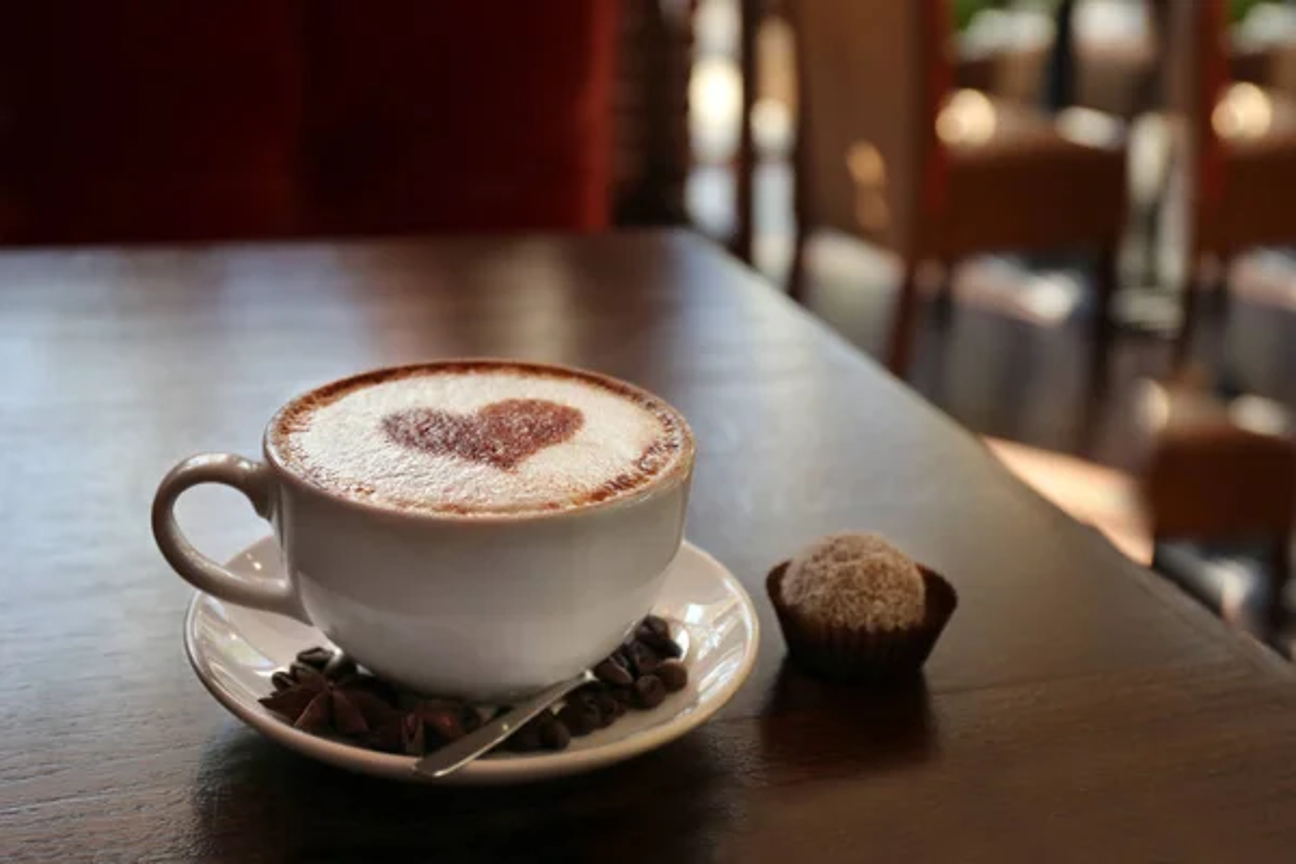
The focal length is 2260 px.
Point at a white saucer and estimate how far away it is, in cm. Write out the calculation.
Position in the image: (279, 642)
Endpoints: (197, 672), (750, 668)
Apparent span = √((750 - 197)² + (672 - 668)²) = 553 px
Actual span ≈ 14.0 cm
Depth = focal length × actual span / apparent span = 2260 × 14.0 / 553 = 57.2 cm
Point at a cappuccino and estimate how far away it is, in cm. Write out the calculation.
Position in the image: (478, 439)
Endpoints: (271, 435), (690, 439)
Apparent span = √((690 - 271)² + (439 - 435)²) = 419 px
Actual span ≈ 10.5 cm
Depth = focal length × actual span / apparent span = 2260 × 10.5 / 419 = 56.6 cm
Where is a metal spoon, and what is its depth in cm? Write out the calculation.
Position in the image: (493, 731)
Endpoints: (420, 774), (590, 672)
Apparent span = √((590 - 420)² + (774 - 672)²) = 198 px
Actual span ≈ 4.6 cm
Depth = focal length × actual span / apparent span = 2260 × 4.6 / 198 = 52.5 cm
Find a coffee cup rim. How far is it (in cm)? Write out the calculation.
Position in the image: (482, 517)
Endpoints: (262, 443), (694, 452)
Apparent span = √((694 - 262)² + (452 - 443)²) = 432 px
Actual span ≈ 10.5 cm
Depth = focal length × actual span / apparent span = 2260 × 10.5 / 432 = 54.9 cm
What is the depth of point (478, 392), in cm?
59.9
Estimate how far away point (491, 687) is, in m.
0.544
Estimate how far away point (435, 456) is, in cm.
55.3
